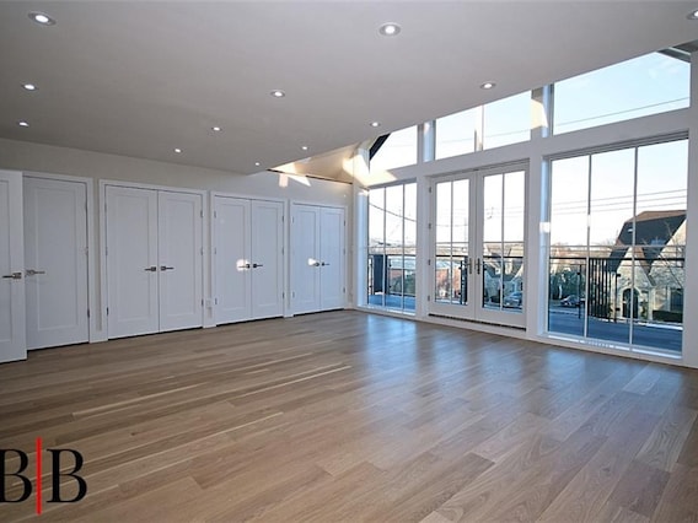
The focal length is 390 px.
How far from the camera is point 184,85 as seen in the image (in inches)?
122

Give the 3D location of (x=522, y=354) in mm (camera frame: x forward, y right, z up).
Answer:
(4409, 2007, -1067)

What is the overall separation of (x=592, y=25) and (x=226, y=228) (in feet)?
17.8

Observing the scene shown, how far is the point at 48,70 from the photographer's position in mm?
2863

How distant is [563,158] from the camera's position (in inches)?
193

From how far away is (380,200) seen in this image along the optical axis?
750 centimetres

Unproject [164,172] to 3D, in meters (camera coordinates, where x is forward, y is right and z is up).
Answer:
(5.73, -2.66, 1.29)

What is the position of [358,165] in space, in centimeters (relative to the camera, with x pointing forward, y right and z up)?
(770, 19, 191)

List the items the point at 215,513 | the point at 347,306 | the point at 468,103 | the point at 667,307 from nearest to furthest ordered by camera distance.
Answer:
1. the point at 215,513
2. the point at 468,103
3. the point at 667,307
4. the point at 347,306

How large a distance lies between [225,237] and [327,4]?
478 cm

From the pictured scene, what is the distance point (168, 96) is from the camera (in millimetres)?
3323

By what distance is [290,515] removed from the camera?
1.76 meters

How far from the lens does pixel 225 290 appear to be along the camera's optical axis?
6.33m

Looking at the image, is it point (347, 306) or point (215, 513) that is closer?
point (215, 513)

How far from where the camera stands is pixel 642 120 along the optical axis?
4.11m

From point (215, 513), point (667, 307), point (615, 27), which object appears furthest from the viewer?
point (667, 307)

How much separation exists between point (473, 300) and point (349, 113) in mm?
3542

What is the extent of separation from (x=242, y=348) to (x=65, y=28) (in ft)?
11.5

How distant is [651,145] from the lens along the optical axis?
13.7 ft

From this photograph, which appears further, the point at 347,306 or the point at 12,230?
the point at 347,306

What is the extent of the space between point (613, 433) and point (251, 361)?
10.8ft

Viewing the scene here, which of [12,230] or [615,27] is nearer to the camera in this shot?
[615,27]

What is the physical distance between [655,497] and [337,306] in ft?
20.3
